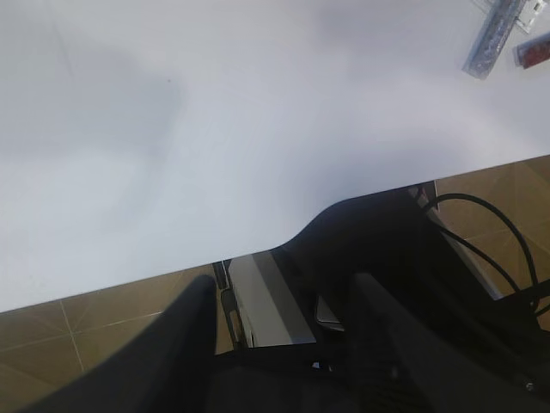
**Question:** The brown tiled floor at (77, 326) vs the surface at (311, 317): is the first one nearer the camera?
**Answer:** no

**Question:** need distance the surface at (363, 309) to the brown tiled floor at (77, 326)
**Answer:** about 1.203 metres

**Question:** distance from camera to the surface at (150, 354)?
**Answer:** about 0.078 metres

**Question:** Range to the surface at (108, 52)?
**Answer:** about 0.264 metres

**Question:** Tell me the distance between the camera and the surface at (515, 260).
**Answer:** about 1.493 metres

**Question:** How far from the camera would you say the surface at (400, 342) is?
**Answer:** about 0.082 metres

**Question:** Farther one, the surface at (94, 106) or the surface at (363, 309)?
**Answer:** the surface at (94, 106)

